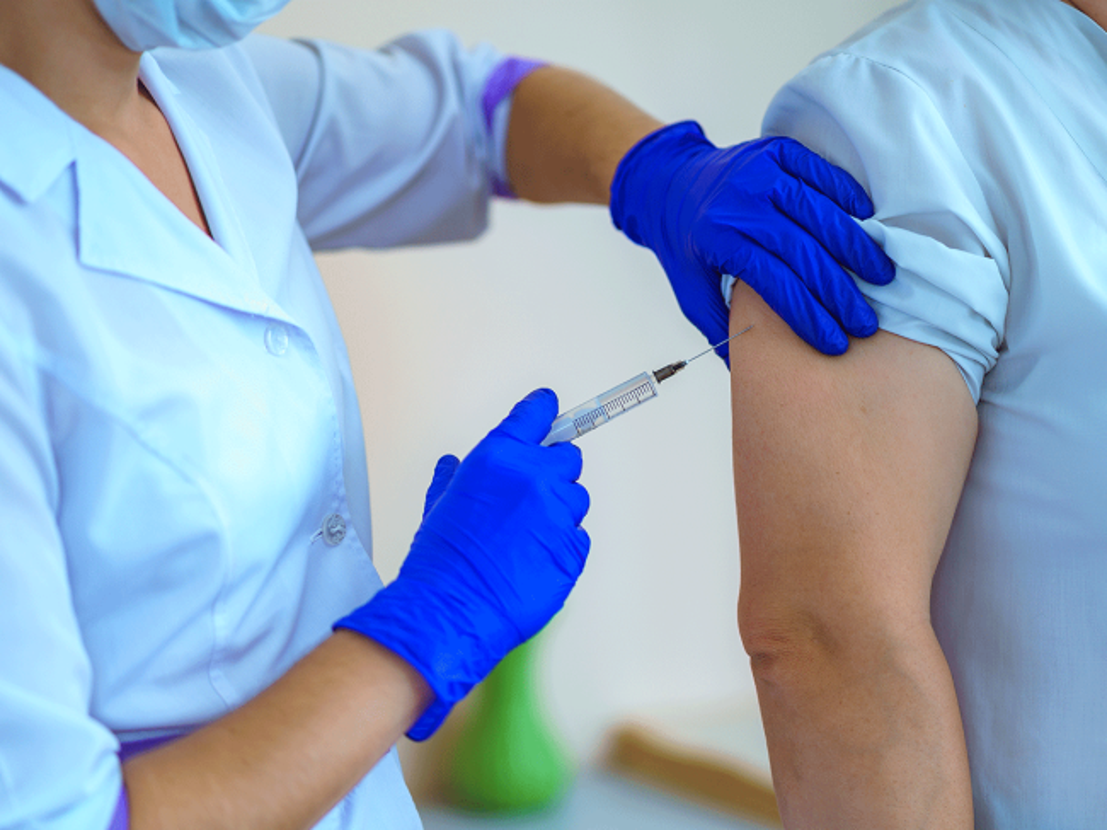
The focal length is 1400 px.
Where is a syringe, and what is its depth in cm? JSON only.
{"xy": [617, 399], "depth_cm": 74.3}
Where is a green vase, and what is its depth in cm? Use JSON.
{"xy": [508, 743], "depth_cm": 132.3}
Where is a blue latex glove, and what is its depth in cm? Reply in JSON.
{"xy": [486, 559], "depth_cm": 66.6}
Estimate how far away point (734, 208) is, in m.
0.720
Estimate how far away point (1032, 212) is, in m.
0.634
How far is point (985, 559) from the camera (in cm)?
66.5
